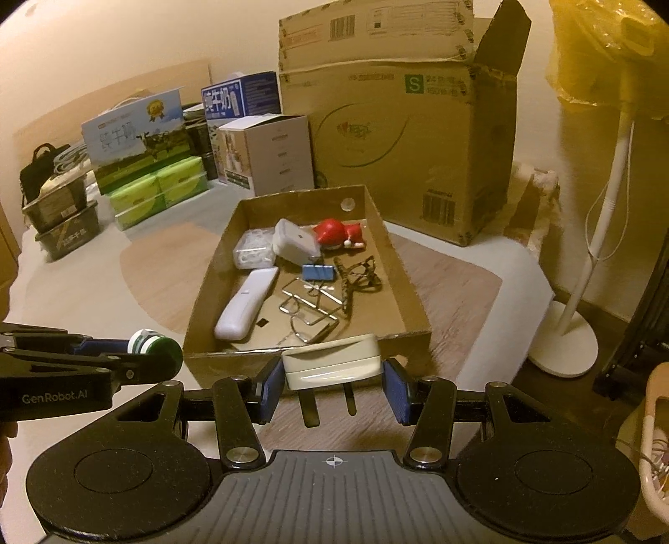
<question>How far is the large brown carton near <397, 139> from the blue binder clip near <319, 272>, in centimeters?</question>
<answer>23.1 cm</answer>
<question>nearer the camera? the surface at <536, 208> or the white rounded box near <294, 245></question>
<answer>The white rounded box near <294, 245></answer>
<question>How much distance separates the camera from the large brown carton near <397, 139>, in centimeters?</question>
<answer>41.9 cm</answer>
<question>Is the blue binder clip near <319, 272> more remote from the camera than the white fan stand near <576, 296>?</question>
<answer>No</answer>
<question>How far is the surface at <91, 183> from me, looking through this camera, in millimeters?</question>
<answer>637 mm</answer>
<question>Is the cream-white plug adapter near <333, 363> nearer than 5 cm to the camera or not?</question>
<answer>No</answer>
